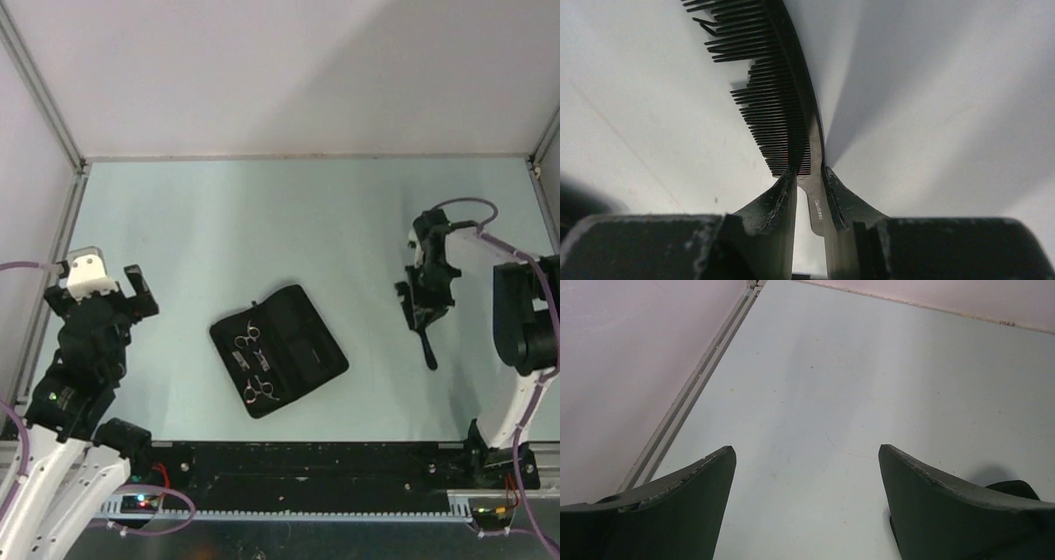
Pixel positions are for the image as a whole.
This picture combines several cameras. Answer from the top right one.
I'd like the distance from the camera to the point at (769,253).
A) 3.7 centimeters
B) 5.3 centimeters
B) 5.3 centimeters
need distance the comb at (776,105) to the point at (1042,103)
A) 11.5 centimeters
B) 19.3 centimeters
A) 11.5 centimeters
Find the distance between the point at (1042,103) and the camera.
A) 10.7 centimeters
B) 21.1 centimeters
A) 10.7 centimeters
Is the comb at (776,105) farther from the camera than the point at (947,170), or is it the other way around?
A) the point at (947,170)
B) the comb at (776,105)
A) the point at (947,170)
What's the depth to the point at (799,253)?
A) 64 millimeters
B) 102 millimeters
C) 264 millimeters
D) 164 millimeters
C) 264 millimeters
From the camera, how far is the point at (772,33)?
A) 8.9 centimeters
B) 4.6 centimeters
A) 8.9 centimeters
